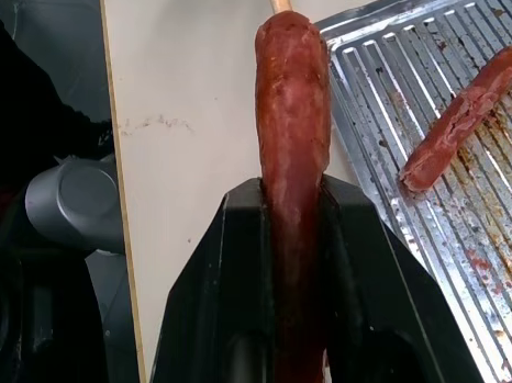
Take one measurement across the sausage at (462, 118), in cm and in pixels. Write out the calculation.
Actual span ~ 1.6 cm
Endpoints: (448, 106), (475, 128)
Apparent span = sqrt((475 - 448)**2 + (128 - 106)**2) = 35 px
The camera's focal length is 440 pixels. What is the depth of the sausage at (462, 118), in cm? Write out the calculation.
Distance = focal length * actual span / apparent span = 440 * 1.6 / 35 = 20.1 cm
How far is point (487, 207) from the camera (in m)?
0.198
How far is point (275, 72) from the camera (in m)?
0.091
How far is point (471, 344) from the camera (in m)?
0.175
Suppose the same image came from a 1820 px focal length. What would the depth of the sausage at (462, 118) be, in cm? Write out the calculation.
Distance = focal length * actual span / apparent span = 1820 * 1.6 / 35 = 83.2 cm
